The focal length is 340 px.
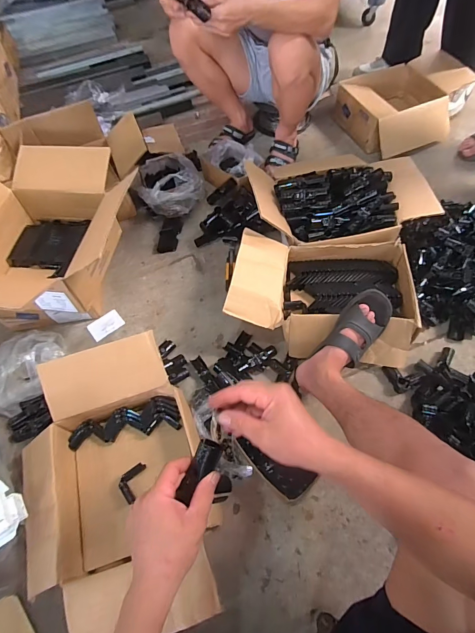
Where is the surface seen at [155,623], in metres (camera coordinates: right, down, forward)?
(-0.085, 0.317, 0.343)

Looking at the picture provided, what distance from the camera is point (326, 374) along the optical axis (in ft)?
2.556

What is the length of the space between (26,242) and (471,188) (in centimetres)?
146.6

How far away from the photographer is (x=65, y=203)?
1028 millimetres

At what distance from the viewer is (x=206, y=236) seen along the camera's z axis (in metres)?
1.148

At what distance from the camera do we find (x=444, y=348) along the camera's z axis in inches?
35.02

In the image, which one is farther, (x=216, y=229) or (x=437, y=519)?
(x=216, y=229)

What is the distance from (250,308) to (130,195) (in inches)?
27.39

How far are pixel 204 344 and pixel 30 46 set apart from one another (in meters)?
2.137

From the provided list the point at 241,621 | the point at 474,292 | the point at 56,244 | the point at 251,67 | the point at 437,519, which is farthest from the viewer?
the point at 251,67

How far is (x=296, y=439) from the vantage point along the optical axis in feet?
1.240

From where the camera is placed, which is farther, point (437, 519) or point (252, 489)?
point (252, 489)

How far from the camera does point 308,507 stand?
76.7 centimetres

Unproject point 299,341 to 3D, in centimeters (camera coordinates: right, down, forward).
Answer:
(16.3, 6.7, 89.4)

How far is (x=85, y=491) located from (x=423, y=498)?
74.0cm

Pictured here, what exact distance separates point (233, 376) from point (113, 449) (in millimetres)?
341

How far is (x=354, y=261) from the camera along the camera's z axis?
1.002m

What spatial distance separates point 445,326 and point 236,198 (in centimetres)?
73.4

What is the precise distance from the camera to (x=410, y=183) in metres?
1.015

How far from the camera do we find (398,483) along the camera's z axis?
0.368 m

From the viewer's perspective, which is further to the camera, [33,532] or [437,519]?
[33,532]

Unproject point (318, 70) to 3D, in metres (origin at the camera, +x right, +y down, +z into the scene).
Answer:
(0.255, -0.761, 1.104)

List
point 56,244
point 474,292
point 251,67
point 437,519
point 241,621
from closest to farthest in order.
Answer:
1. point 437,519
2. point 241,621
3. point 474,292
4. point 56,244
5. point 251,67
